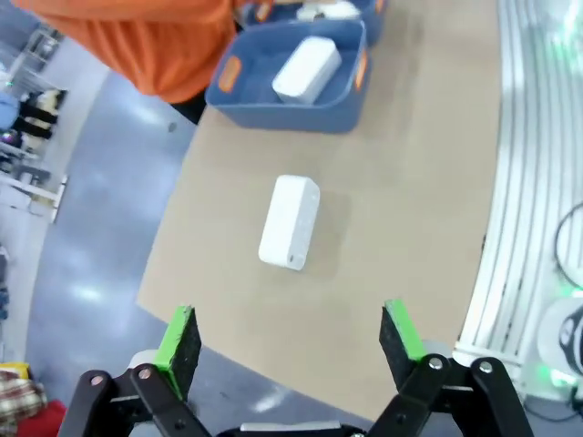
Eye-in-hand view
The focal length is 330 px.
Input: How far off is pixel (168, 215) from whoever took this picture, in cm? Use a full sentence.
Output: In camera coordinates, pixel (168, 215) has a depth of 66.8 cm.
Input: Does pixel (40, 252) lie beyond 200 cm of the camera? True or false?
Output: true
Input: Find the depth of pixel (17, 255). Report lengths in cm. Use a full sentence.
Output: The camera sees pixel (17, 255) at a depth of 296.8 cm.
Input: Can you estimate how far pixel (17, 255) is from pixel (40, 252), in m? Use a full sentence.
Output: Pixel (40, 252) and pixel (17, 255) are 0.776 m apart.
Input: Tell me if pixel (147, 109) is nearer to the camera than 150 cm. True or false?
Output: false
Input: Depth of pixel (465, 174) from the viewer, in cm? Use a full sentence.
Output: The depth of pixel (465, 174) is 44.3 cm.
